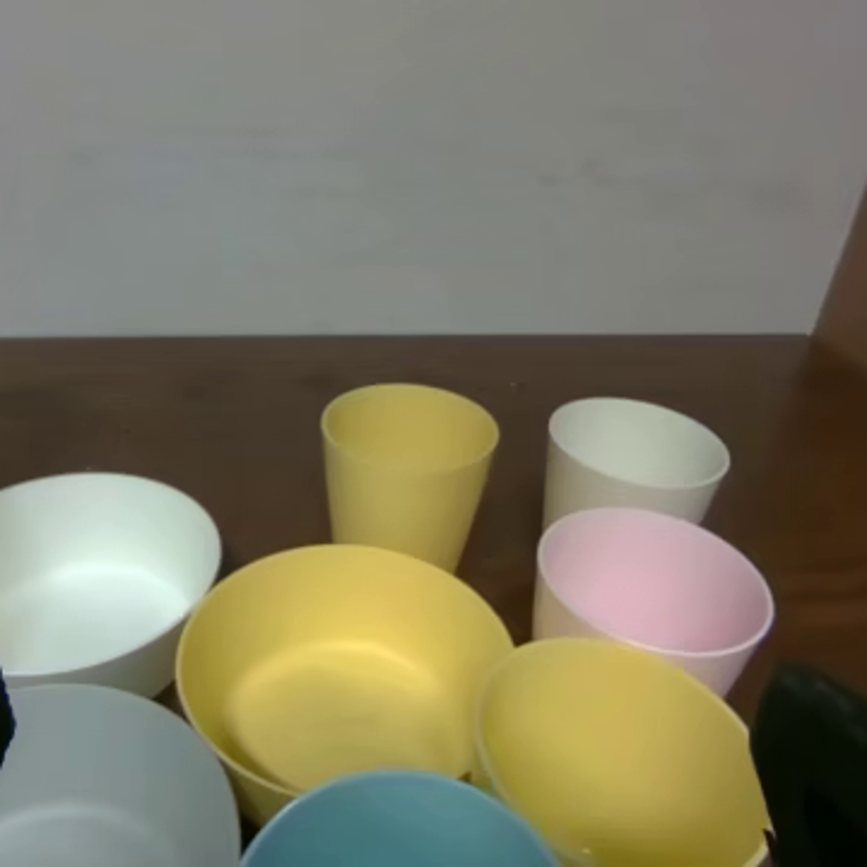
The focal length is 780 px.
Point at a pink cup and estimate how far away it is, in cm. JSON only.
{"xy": [651, 586], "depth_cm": 30.7}
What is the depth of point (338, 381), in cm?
56.5
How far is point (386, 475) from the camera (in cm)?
31.5
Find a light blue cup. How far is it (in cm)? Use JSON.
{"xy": [388, 817], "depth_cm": 19.4}
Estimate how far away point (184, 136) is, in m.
0.54
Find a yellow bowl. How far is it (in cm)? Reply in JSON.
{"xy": [340, 649], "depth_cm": 33.3}
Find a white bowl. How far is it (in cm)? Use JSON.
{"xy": [68, 567], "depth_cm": 35.6}
